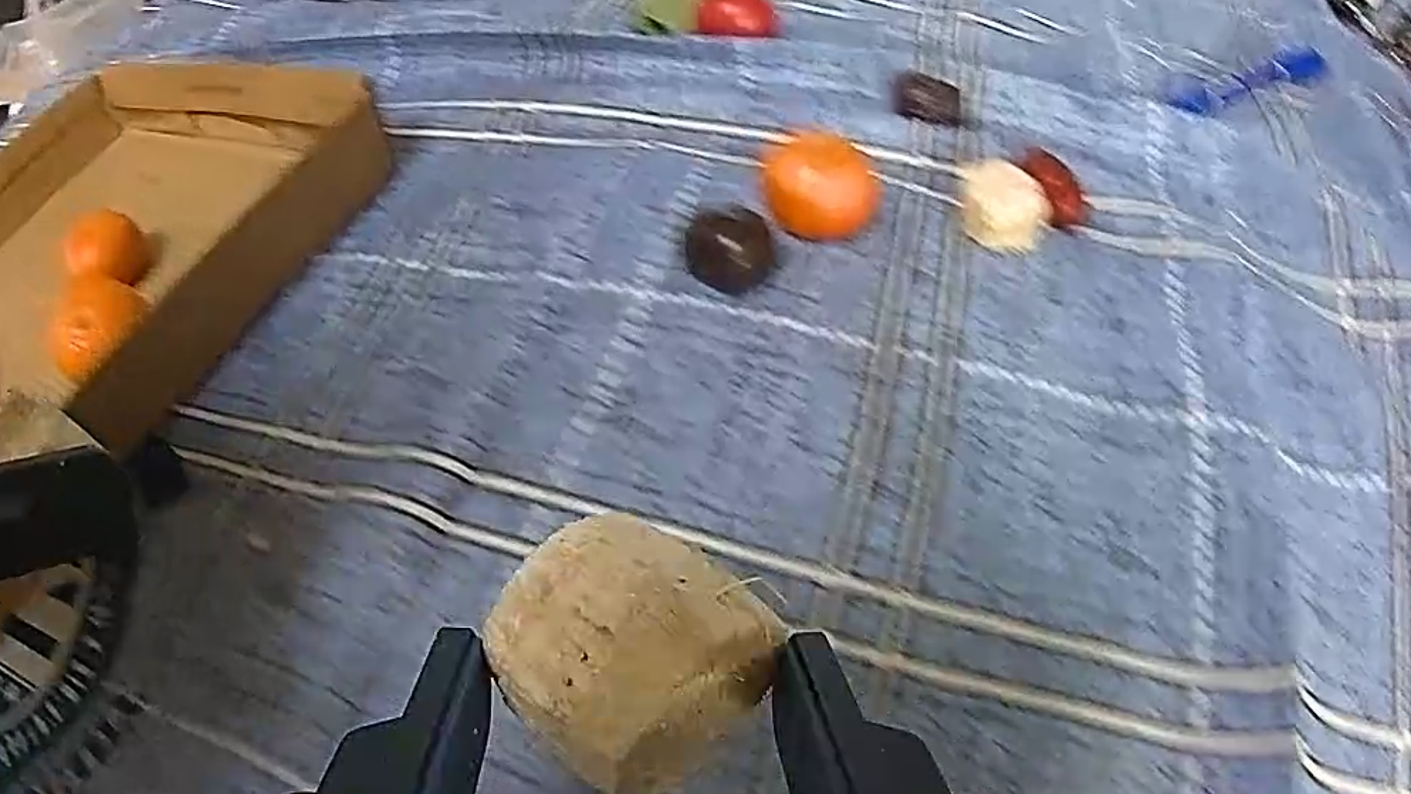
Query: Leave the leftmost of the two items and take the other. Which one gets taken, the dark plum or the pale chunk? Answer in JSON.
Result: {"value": "the pale chunk"}
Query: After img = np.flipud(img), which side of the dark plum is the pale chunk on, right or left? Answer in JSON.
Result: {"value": "right"}
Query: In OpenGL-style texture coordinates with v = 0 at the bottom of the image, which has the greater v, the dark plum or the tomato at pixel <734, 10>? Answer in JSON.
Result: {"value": "the tomato"}
